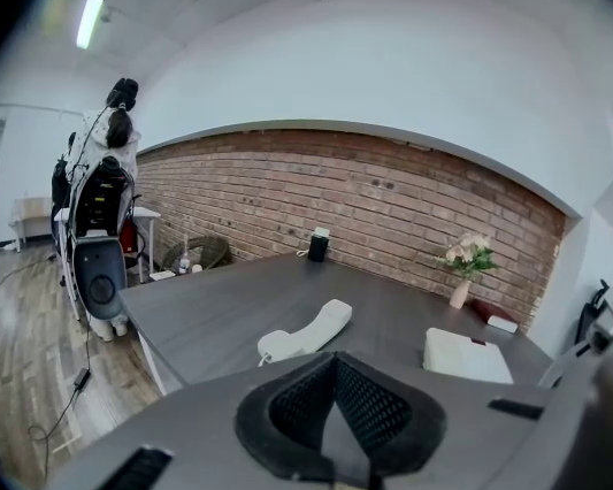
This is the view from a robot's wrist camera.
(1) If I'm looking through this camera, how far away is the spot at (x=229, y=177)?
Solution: about 1206 millimetres
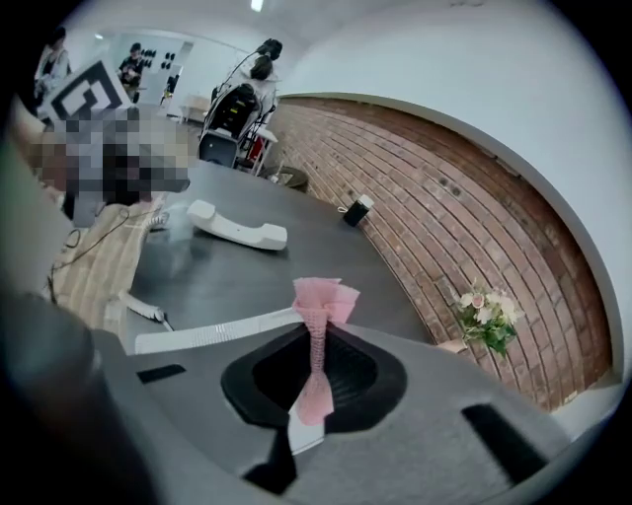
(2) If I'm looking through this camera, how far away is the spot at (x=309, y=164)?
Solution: about 1305 millimetres
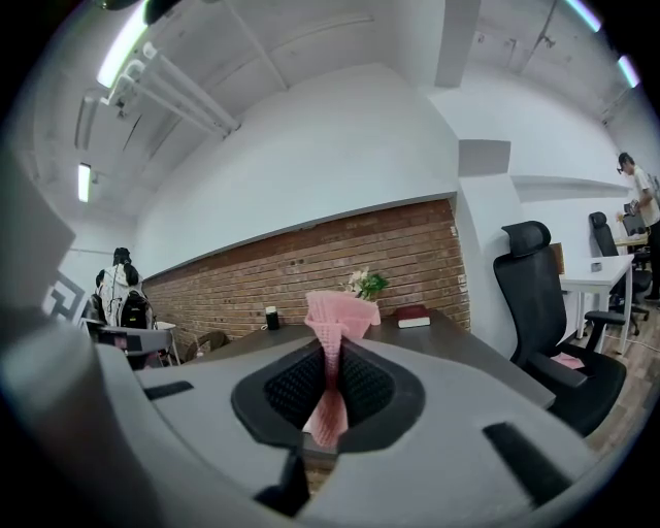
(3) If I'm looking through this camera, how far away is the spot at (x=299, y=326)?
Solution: about 1000 millimetres
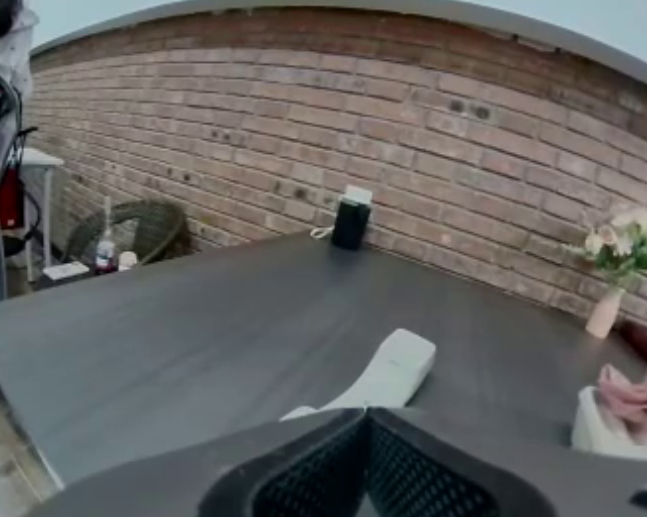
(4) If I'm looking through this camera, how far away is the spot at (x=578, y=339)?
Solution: about 492 millimetres
